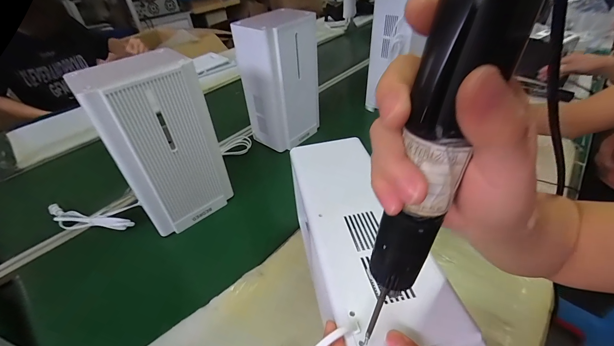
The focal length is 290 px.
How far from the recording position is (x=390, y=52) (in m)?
0.876

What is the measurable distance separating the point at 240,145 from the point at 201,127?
27.6 cm

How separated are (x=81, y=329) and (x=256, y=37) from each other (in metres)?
0.768

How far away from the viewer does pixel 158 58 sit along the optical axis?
560mm

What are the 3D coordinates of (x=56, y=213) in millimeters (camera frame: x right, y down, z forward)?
(-626, 101, 715)

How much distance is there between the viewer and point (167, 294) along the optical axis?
0.727 meters

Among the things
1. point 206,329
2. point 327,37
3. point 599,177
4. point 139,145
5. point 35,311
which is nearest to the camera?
point 206,329

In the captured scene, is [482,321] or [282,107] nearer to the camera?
[482,321]

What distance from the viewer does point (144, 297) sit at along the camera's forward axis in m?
0.706

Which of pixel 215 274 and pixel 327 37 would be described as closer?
pixel 215 274

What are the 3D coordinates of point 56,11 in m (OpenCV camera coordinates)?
(-1.248, -0.806, 1.416)

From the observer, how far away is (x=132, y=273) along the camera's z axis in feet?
2.310

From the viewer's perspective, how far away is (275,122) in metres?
0.848

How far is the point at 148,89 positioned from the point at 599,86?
4.585 feet

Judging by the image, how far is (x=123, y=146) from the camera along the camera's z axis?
506 millimetres

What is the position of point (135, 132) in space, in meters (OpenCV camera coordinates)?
(-0.305, -0.072, 0.508)

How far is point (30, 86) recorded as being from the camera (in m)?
1.357

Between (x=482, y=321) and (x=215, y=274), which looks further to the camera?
(x=215, y=274)

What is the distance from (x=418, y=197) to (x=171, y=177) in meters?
0.557

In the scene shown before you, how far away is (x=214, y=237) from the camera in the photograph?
0.793 metres

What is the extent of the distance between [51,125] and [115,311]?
969 millimetres

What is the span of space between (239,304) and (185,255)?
324 millimetres

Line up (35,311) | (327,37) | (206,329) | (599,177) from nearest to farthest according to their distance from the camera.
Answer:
(206,329), (35,311), (599,177), (327,37)
